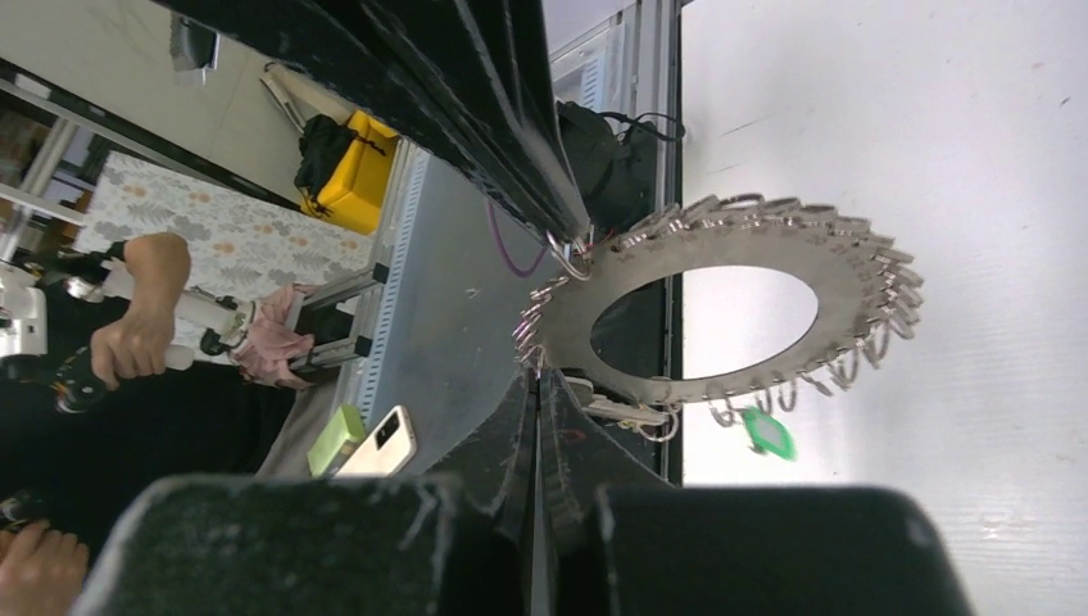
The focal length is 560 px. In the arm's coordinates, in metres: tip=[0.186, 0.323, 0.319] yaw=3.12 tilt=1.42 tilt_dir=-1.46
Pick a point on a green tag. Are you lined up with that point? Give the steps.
Green tag: pixel (769, 435)
Spot straight below the gripper: (853, 507)
Error right in the image ≈ -0.044 m
Error up in the image ≈ 0.055 m
Image right, in the arm's axes = (cos(yaw), sin(yaw)) = (cos(3.12), sin(3.12)) = (-1.000, 0.022)
Image up, in the arm's axes = (-sin(yaw), cos(yaw)) = (-0.022, -1.000)
Move = error right * image right + error up * image up = -0.044 * (-1.000, 0.022) + 0.055 * (-0.022, -1.000) = (0.043, -0.056) m
New position = tip + move = (0.186, 0.323) + (0.043, -0.056) = (0.229, 0.267) m
Distance to move = sqrt(0.043^2 + (-0.056)^2) = 0.071 m
Lined up (within 0.02 m)? 0.071 >= 0.02, so no
